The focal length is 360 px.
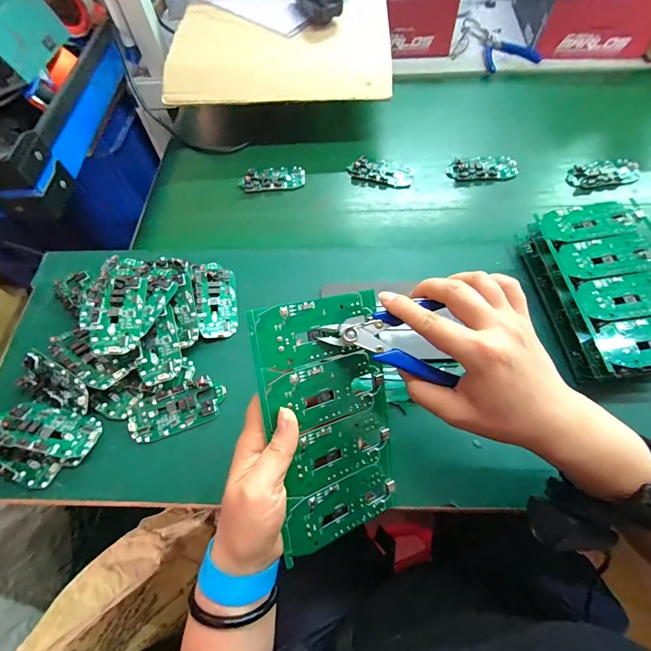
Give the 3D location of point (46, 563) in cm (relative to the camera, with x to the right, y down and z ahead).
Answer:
(-46.4, 39.6, 59.2)

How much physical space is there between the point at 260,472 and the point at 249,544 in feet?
0.15

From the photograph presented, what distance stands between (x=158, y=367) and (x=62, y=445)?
11.3 centimetres

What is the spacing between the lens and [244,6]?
58.1 centimetres

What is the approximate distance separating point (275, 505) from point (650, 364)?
0.35m

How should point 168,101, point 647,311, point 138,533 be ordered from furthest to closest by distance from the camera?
point 168,101 > point 138,533 > point 647,311

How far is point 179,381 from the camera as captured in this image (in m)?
0.38

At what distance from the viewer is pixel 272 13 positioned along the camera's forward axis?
1.880 feet

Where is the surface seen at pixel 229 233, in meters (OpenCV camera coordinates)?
(-0.139, -0.133, 0.512)

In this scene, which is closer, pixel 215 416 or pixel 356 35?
pixel 215 416

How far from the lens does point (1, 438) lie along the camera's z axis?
0.33 meters

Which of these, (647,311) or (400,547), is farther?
(400,547)

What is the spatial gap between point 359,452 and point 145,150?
0.79 m

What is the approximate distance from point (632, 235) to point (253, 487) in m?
0.44

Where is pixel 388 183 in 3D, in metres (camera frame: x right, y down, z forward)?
(0.091, -0.206, 0.517)

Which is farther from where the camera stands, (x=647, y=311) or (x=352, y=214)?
(x=352, y=214)

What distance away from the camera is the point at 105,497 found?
34.4 cm

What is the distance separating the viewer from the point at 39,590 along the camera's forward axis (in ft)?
1.91

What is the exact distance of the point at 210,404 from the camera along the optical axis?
1.203ft

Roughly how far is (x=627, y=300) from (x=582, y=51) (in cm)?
53.4

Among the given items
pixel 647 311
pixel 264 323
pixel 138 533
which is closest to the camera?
pixel 264 323

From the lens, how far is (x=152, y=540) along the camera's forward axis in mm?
462

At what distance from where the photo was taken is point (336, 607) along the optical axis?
43.1 centimetres
